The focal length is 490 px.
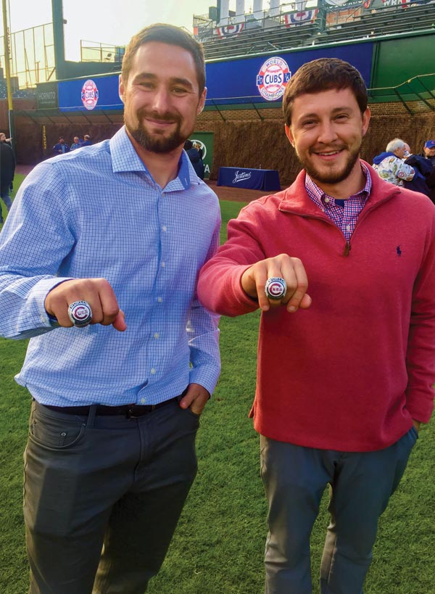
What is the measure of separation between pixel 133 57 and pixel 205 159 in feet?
74.1

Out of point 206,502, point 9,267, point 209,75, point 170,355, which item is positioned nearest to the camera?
point 9,267

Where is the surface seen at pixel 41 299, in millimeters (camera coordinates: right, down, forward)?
(-424, 7, 1191)

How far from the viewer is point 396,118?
1736 centimetres

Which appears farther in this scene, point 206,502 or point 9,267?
point 206,502

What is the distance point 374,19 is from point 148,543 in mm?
27693

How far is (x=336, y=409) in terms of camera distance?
167cm

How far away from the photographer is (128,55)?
1672mm

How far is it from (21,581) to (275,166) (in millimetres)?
20157

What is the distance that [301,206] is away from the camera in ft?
5.40

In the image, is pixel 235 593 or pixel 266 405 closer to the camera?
pixel 266 405

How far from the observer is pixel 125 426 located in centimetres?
158

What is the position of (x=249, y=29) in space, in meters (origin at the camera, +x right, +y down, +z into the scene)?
(1.96, -16.59, 30.64)

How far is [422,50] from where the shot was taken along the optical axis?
54.3 feet

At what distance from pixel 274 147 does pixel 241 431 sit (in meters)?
19.1

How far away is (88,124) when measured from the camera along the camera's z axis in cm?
2855

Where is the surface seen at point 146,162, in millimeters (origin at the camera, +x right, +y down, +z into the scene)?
(-239, -454, 1674)

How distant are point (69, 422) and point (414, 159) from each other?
7223 mm

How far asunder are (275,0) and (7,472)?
3865cm

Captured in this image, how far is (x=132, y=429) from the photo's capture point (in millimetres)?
1587

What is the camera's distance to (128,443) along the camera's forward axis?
5.15 feet

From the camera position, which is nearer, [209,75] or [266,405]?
[266,405]

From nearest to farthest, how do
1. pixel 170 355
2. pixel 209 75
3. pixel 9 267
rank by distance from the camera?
pixel 9 267
pixel 170 355
pixel 209 75
